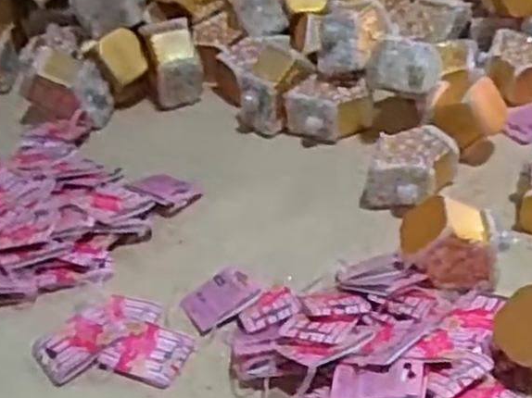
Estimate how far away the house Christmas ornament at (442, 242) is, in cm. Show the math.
Endpoints: (398, 244), (497, 244)
Physical size ≈ 7.7 cm
Size in the image = 497 - 398 = 99 px
Focal length ≈ 730 px
Depth = focal length * physical size / size in the image = 730 * 7.7 / 99 = 56.8 cm
